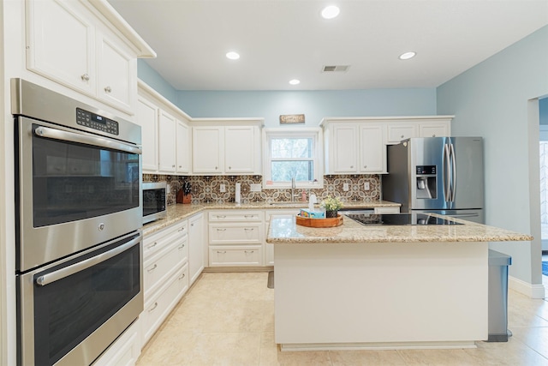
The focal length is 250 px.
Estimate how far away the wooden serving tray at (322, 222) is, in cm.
189.8
